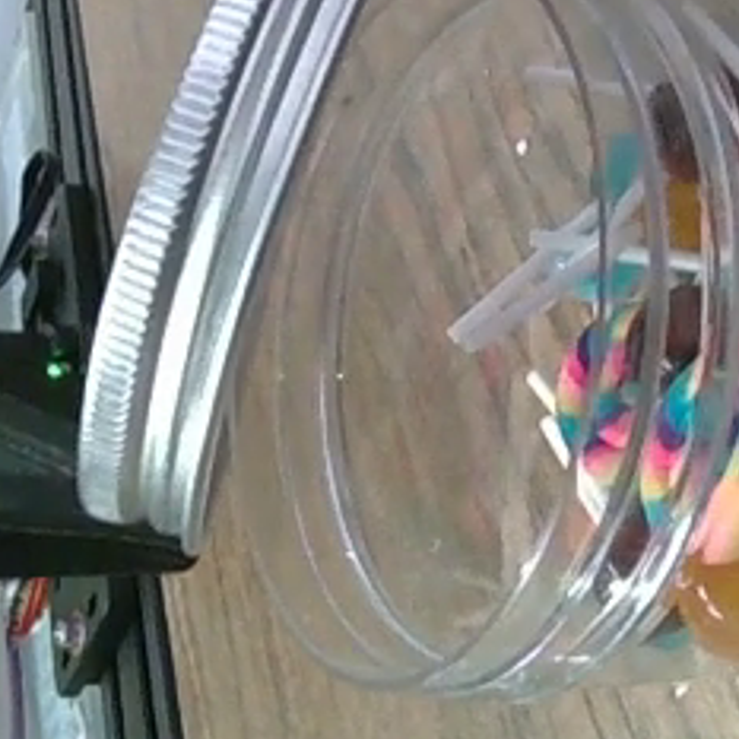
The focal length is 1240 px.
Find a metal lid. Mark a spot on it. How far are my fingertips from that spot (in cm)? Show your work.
Where the fingertips would meet: pixel (467, 694), depth ≈ 9.5 cm
Metal lid: pixel (204, 214), depth ≈ 10.2 cm
Ahead = object depth - fingertip depth = 10.2 - 9.5 = 0.7 cm
Right of the fingertips ≈ -2.2 cm
Down from the fingertips ≈ -3.7 cm
Straight-line distance = √(ahead² + right² + down²) = √(0.7² + (-2.2)² + (-3.7)²) = 4.4 cm
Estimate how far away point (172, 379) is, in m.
0.106
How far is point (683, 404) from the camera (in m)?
0.119
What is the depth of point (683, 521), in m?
0.120
